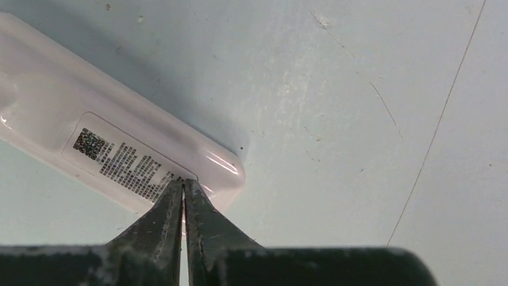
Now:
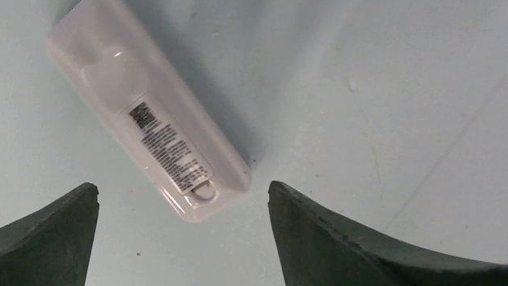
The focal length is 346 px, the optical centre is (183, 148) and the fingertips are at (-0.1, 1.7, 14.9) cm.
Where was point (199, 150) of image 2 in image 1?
[171, 160]
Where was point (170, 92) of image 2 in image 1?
[110, 103]
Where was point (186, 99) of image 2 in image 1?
[131, 105]
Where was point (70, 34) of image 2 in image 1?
out of view
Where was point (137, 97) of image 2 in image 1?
[75, 124]
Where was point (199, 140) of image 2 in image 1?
[166, 149]
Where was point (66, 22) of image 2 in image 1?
out of view
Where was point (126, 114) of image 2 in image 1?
[71, 149]
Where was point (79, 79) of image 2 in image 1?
[3, 128]
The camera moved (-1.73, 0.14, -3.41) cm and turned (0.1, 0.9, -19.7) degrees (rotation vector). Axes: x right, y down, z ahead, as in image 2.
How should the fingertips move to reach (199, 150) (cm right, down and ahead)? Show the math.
In image 1: (171, 160)
Lens distortion: small
Without the rotation = (171, 160) rotated by (-0.1, -0.9, 19.7) degrees = (162, 155)
Shift in x = 162 − 199 = -37 px
Pixels from centre = 162 − 183 = -21 px
Depth = (focal length × move right − pixels from centre × move ahead) / shift = (346 × (-1.73) − (-21) × (-3.41)) / (-37) = (-598.58 − 71.61) / (-37) = -670.19 / (-37) = 18.1 cm
Right of the camera = (x − centre x) × depth / focal length = (199 − 183) × 18.1 / 346 = 0.8 cm
Down from the camera = (y − centre y) × depth / focal length = (150 − 148) × 18.1 / 346 = 0.1 cm
Offset = (right, down, depth) − fingertips = (0.8, 0.1, 18.1) − (-0.1, 1.7, 14.9) = (0.9, -1.6, 3.2) cm
Between the fingers? no
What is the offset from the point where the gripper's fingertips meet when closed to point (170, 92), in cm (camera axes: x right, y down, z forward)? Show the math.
In image 1: (110, 103)
Lens distortion: small
Without the rotation = (110, 103) rotated by (-0.1, -0.9, 19.7) degrees = (124, 81)
Shift in x = 124 − 170 = -46 px
Pixels from centre = 124 − 183 = -59 px
Depth = (focal length × move right − pixels from centre × move ahead) / shift = (346 × (-1.73) − (-59) × (-3.41)) / (-46) = (-598.58 − 201.19) / (-46) = -799.77 / (-46) = 17.4 cm
Right of the camera = (x − centre x) × depth / focal length = (170 − 183) × 17.4 / 346 = -0.7 cm
Down from the camera = (y − centre y) × depth / focal length = (92 − 148) × 17.4 / 346 = -2.8 cm
Offset = (right, down, depth) − fingertips = (-0.7, -2.8, 17.4) − (-0.1, 1.7, 14.9) = (-0.6, -4.5, 2.5) cm
Between the fingers? no
